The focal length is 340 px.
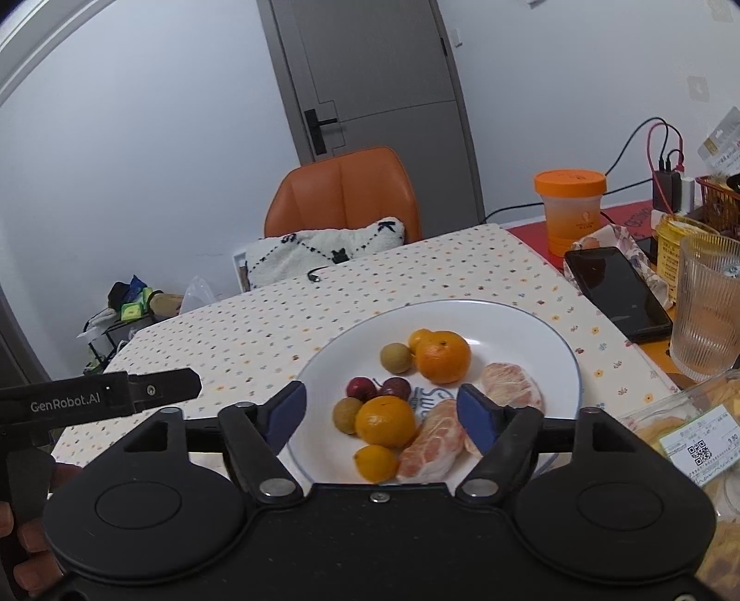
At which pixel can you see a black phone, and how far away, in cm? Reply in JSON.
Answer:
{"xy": [618, 291], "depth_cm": 29.4}

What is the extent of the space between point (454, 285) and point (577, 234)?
0.594ft

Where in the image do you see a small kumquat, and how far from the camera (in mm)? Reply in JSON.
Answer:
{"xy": [376, 463], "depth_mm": 195}

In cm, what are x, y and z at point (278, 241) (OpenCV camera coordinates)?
(-28.7, -18.0, 93.2)

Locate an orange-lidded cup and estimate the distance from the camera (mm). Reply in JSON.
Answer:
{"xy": [571, 208], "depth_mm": 380}

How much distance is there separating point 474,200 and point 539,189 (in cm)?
149.3

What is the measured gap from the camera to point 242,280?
5.705 ft

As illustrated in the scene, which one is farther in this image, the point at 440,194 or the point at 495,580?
the point at 440,194

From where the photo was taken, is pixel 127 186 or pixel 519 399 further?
pixel 127 186

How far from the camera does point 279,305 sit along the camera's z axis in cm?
49.9

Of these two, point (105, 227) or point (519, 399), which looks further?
point (105, 227)

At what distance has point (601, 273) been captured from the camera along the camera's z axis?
326 millimetres

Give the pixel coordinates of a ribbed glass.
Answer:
(708,301)

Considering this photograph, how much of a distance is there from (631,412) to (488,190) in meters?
1.672

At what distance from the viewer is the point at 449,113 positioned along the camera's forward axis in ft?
5.166

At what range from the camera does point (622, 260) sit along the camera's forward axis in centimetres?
33.3

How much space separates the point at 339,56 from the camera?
1373 mm

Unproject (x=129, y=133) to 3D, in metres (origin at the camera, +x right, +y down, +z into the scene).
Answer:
(-1.379, -0.943, 1.345)

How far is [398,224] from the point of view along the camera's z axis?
2.835ft

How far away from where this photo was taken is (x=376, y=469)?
0.194 metres

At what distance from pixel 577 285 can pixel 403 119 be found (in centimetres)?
154.1

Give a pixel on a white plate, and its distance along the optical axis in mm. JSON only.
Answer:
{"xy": [532, 324], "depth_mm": 256}
